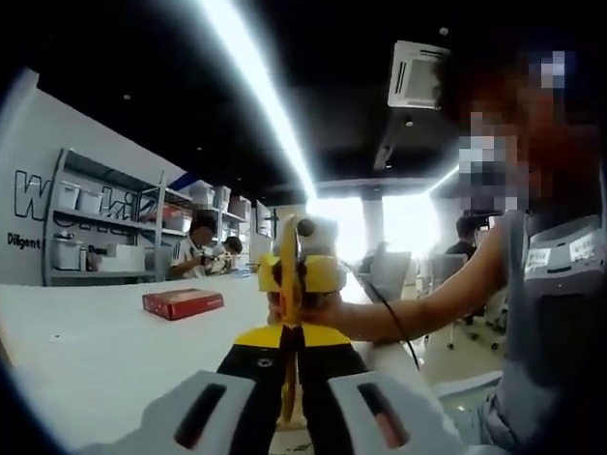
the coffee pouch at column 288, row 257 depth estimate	12.0 centimeters
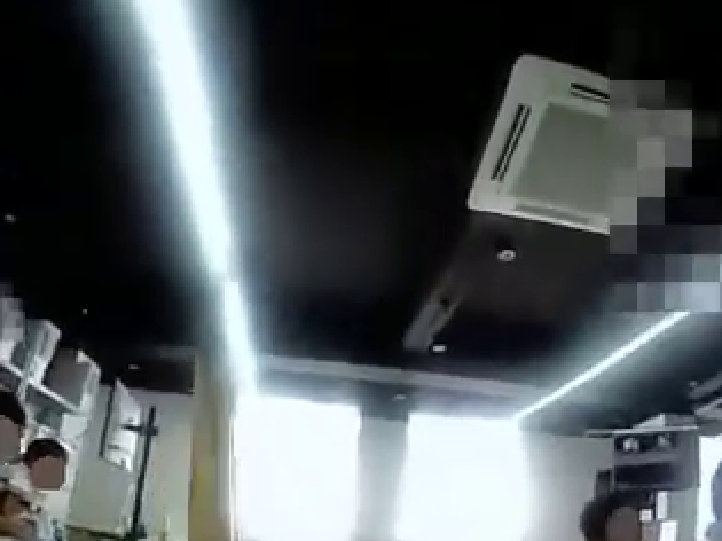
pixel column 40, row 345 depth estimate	328.4 centimeters
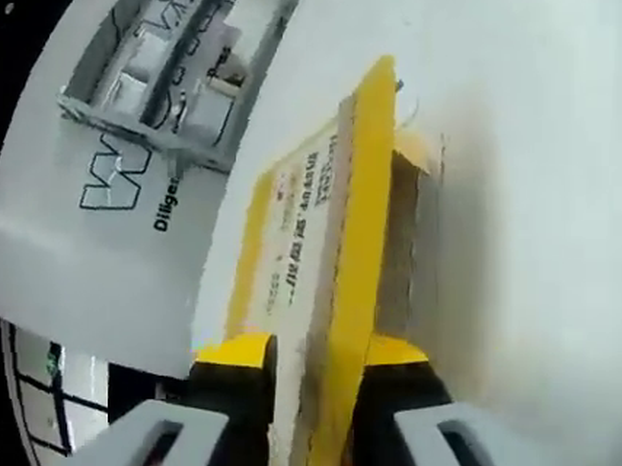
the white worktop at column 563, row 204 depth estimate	8.7 centimeters
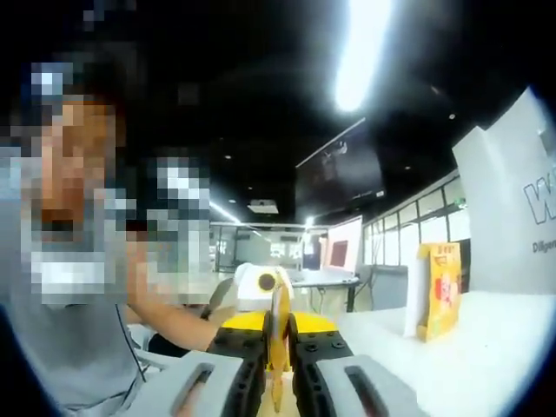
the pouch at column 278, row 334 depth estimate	10.0 centimeters
